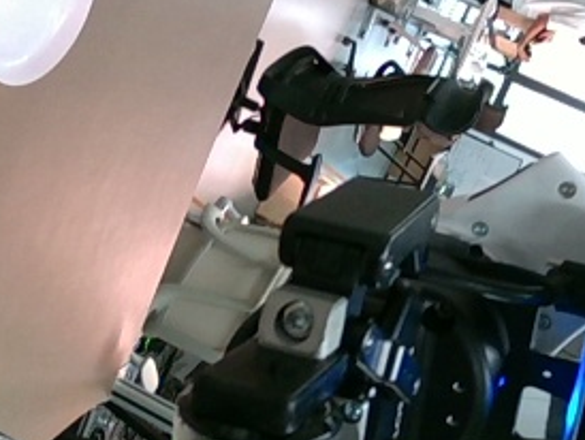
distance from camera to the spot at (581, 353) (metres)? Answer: 0.289 m from the camera.
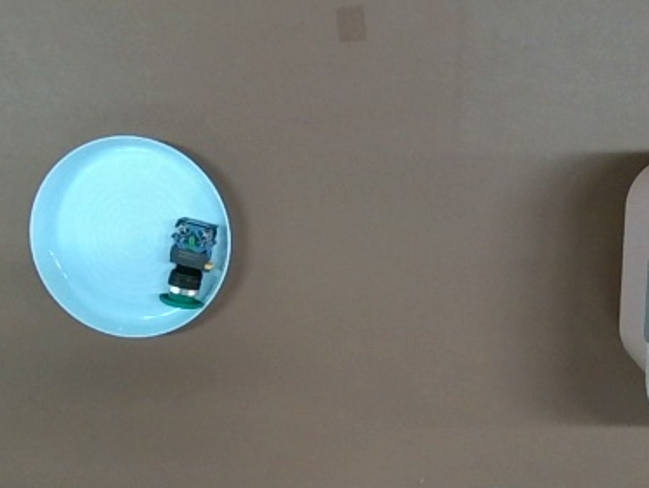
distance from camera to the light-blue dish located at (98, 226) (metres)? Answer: 0.620 m from the camera.
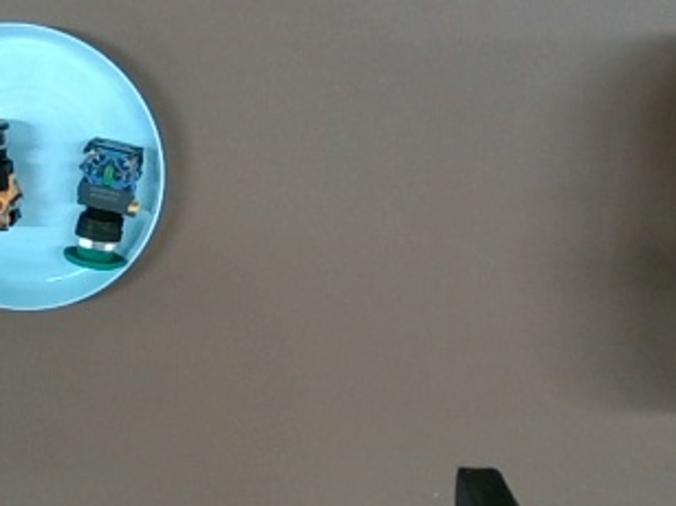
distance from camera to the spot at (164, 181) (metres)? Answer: 0.521 m from the camera.
